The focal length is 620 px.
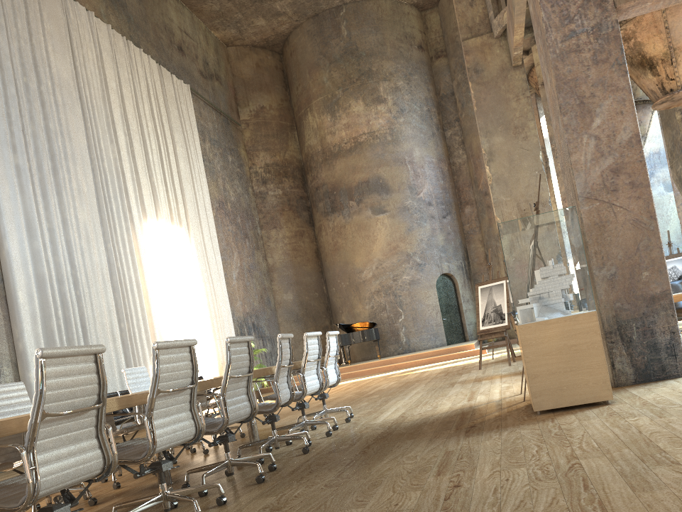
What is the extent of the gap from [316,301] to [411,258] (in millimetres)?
3858

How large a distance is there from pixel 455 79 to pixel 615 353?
17340mm

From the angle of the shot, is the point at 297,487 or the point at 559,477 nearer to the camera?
the point at 559,477

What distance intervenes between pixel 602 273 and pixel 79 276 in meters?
8.76

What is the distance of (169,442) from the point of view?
3.44 m

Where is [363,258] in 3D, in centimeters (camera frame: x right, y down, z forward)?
(70, 8, 2008)

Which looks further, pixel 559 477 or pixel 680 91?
pixel 680 91

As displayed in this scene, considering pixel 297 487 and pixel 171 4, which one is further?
pixel 171 4

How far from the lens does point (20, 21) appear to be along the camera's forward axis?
11.4 metres

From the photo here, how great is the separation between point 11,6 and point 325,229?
11.6m

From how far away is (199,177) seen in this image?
55.6ft

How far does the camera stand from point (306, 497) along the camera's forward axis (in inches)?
134

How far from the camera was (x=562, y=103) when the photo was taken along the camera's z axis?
5865 millimetres

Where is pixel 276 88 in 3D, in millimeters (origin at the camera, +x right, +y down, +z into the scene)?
(-2239, -5748, 22676)

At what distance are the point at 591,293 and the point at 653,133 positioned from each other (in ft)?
96.6

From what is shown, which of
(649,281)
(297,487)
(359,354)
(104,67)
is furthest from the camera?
(359,354)

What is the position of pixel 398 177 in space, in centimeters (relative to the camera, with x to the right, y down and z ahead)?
(181, -242, 2013)

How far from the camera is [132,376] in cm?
632

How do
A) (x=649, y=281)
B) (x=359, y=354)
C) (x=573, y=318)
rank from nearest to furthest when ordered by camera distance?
(x=573, y=318), (x=649, y=281), (x=359, y=354)

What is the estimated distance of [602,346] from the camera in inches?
185

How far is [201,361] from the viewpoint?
14515 mm

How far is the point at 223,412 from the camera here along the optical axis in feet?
13.4

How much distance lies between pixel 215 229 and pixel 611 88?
1292 cm
